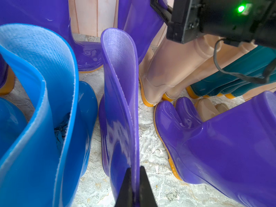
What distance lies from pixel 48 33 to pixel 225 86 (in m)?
0.51

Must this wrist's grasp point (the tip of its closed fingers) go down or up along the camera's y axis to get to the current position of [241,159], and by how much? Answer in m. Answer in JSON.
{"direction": "down", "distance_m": 0.031}

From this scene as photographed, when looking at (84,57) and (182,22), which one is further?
(84,57)

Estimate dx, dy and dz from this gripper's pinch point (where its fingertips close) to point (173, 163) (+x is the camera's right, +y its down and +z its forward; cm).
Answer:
(10.4, 11.0, 24.2)

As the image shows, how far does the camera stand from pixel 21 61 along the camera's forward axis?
3.40 inches

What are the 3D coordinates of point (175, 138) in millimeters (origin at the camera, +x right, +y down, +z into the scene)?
(106, 93, 325)

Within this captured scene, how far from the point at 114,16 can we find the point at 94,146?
1.441 ft

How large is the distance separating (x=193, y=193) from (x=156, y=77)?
0.34m

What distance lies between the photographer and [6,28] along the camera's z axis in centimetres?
8.8

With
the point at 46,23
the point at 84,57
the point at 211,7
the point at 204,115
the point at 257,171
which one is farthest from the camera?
the point at 204,115

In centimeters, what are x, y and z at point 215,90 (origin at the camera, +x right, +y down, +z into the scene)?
(29.8, -4.4, 45.5)

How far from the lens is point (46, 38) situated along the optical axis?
10.3 cm

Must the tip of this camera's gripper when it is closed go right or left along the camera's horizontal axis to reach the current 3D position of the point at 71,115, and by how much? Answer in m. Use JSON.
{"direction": "left", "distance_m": 0.035}

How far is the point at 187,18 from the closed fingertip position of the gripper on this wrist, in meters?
0.13

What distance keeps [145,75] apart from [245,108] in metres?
0.25

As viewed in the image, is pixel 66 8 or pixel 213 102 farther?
pixel 213 102

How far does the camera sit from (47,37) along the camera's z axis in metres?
0.10

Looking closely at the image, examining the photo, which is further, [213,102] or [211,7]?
[213,102]

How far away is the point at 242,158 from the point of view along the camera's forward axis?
7.17 inches

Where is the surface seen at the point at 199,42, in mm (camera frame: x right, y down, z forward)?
(92, -86, 178)

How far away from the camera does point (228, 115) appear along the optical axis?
20.8 centimetres

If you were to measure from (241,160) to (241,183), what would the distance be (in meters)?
0.04

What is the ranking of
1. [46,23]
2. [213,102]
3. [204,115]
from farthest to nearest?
[213,102] → [204,115] → [46,23]

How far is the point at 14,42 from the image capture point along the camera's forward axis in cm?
9.6

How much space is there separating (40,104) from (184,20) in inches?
5.47

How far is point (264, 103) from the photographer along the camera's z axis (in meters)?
0.16

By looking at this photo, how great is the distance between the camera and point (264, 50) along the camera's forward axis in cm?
29.0
